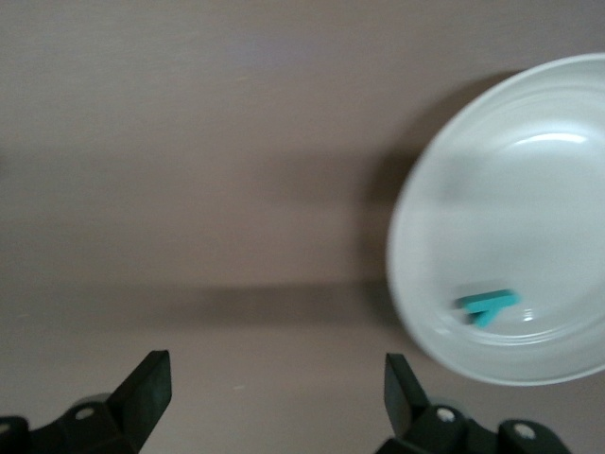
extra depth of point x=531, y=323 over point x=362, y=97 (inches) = 1.6
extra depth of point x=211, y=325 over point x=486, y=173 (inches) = 1.3
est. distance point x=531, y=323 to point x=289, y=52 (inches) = 9.1
